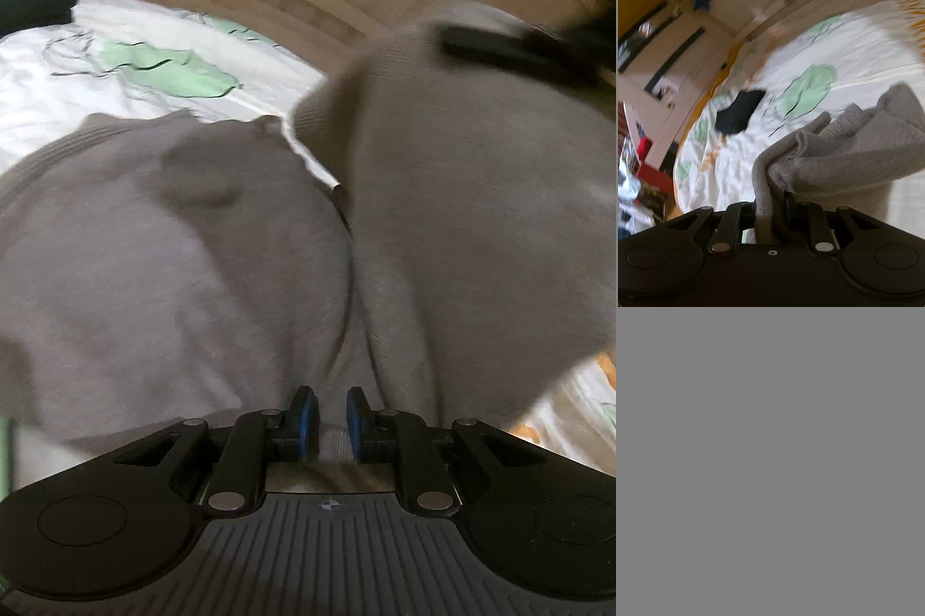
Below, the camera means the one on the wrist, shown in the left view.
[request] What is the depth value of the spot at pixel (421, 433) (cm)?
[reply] 8.5cm
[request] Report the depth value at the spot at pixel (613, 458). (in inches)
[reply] 9.6in
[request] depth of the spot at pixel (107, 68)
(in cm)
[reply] 27.7cm
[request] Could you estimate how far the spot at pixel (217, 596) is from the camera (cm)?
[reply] 3.7cm
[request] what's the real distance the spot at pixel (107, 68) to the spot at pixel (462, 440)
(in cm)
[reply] 44.8cm
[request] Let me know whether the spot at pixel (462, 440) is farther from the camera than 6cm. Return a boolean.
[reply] true
